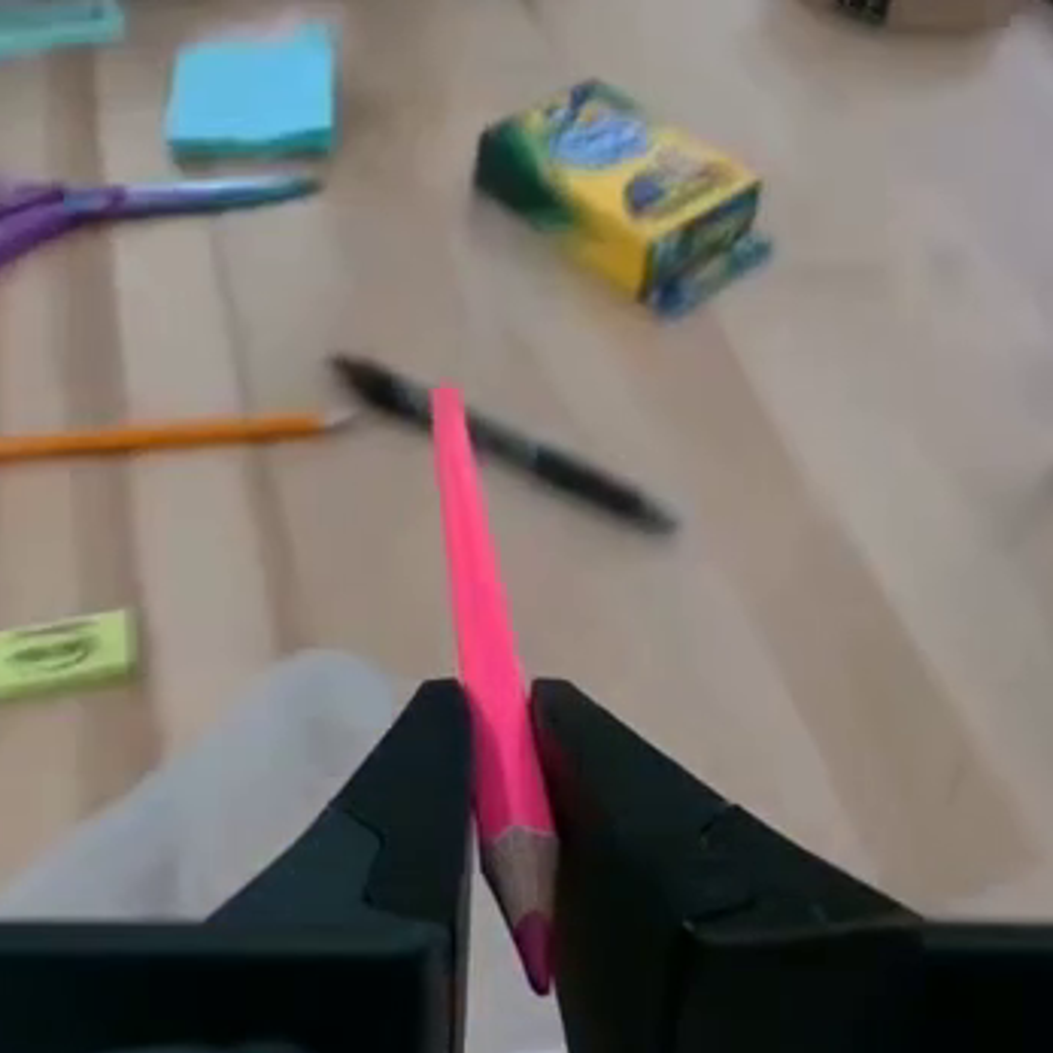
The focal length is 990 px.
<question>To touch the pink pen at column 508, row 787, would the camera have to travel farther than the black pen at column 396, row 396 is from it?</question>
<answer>no</answer>
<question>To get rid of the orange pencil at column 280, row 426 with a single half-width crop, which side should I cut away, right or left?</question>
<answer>left</answer>
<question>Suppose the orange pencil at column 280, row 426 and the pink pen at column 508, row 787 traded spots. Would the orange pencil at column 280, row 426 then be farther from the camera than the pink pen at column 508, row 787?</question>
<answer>no</answer>
